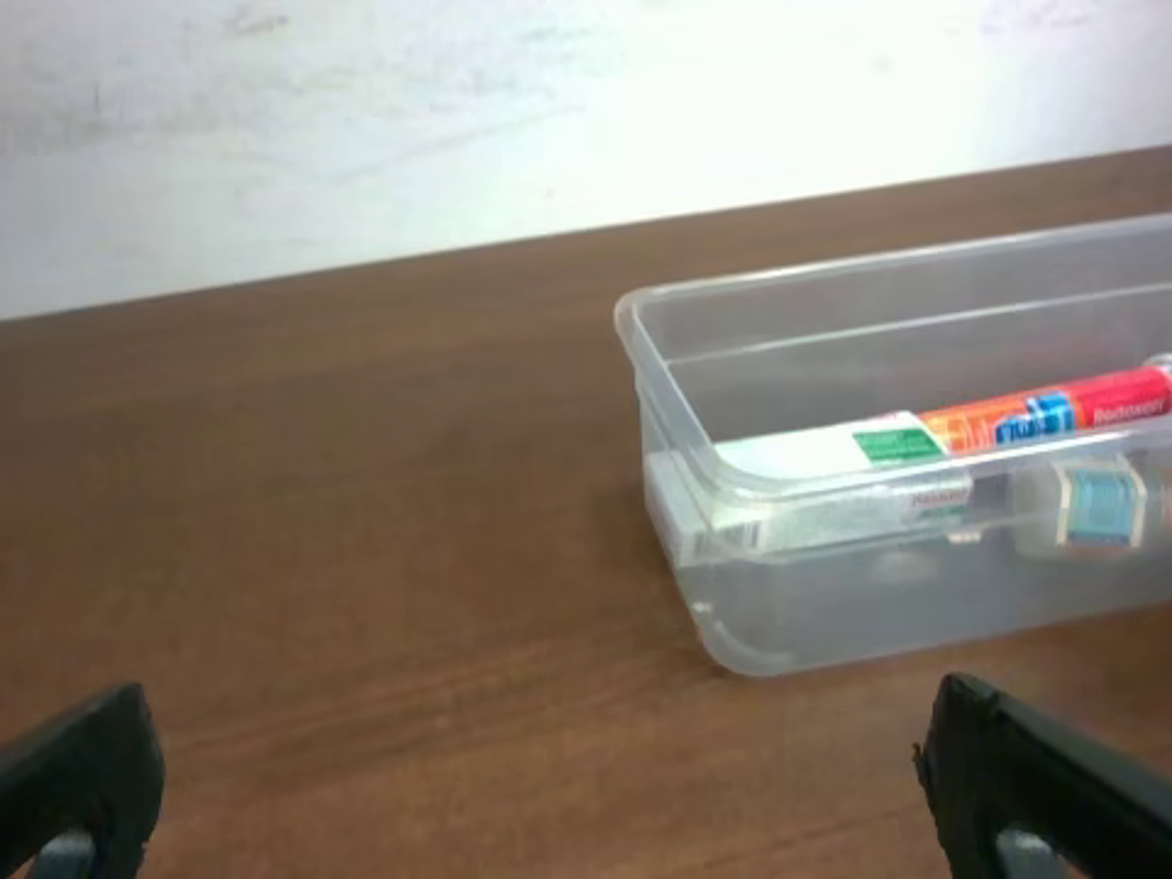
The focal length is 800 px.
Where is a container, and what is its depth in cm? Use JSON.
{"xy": [787, 350], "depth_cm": 33.2}
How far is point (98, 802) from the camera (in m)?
0.08
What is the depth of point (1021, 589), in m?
0.28
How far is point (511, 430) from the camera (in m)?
0.42
